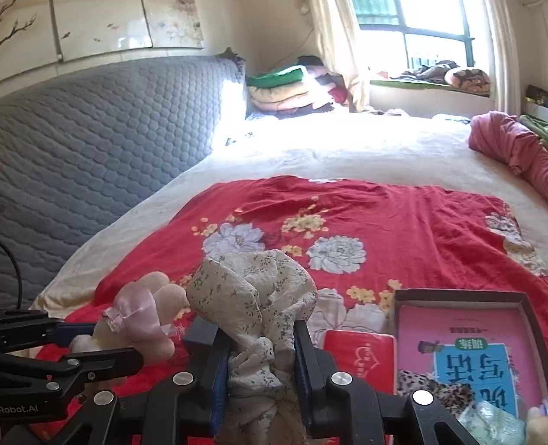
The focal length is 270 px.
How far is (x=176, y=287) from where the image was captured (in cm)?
16.8

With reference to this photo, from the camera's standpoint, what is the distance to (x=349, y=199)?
0.605 meters

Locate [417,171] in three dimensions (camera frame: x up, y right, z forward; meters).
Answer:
(0.167, 0.437, 0.727)

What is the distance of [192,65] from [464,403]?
164.8 cm

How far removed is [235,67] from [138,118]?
1099 mm

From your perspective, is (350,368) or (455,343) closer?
(350,368)

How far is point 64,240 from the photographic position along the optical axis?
0.592 metres

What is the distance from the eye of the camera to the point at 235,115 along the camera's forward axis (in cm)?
157.4

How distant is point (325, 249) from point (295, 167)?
0.464m

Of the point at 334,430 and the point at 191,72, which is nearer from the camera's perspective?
the point at 334,430

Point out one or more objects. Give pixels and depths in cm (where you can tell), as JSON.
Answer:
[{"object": "shallow open box", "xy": [527, 310]}, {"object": "pink book", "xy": [483, 352], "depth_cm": 22.7}, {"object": "small cream plush", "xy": [543, 438]}, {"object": "grey padded headboard", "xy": [76, 144], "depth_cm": 65.2}]

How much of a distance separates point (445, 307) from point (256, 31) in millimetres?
3030

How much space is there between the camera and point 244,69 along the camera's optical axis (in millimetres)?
1734

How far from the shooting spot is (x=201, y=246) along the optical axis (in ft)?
1.806

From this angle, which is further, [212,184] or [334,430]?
[212,184]

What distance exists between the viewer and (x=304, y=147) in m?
1.067

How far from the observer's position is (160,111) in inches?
40.05

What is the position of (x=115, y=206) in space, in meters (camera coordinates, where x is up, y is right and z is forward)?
(0.068, -0.526, 0.780)
